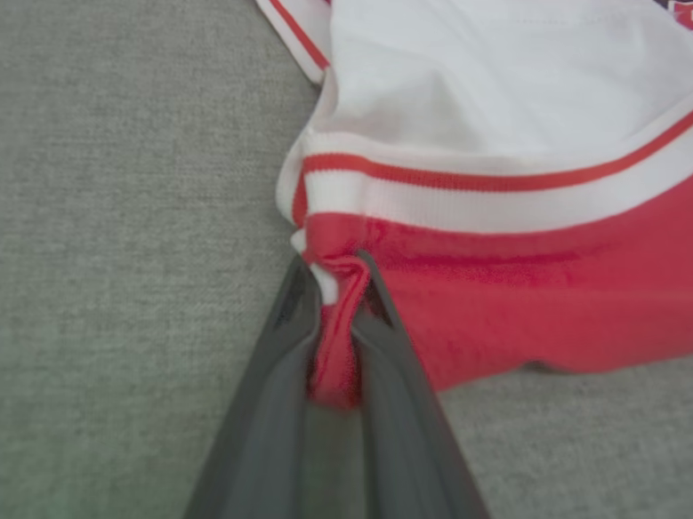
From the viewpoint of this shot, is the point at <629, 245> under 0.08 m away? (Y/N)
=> N
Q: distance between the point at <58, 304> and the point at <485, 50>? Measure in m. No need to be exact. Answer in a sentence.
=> The distance of the point at <58, 304> from the point at <485, 50> is about 0.13 m.
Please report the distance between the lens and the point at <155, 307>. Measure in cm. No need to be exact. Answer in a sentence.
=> In camera coordinates, the point at <155, 307> has a depth of 9 cm.
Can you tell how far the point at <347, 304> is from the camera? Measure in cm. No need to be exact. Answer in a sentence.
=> The range from the camera to the point at <347, 304> is 8 cm.
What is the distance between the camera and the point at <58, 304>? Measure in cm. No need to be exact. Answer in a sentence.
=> The camera sees the point at <58, 304> at a depth of 9 cm.
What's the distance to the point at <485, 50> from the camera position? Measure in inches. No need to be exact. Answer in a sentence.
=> The camera is separated from the point at <485, 50> by 5 in.
